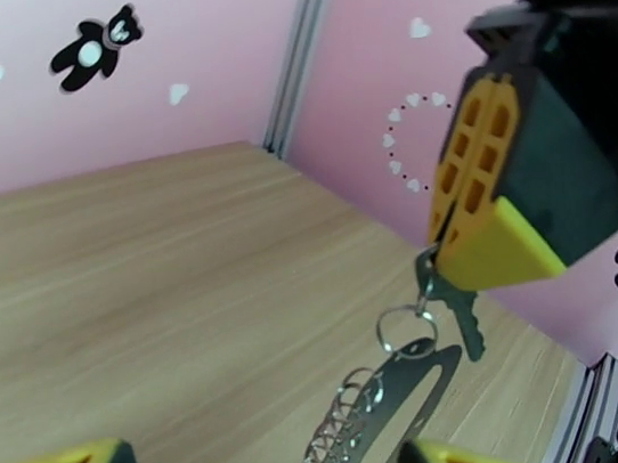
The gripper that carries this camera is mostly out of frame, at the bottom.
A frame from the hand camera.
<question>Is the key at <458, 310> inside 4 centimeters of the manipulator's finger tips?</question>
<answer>no</answer>
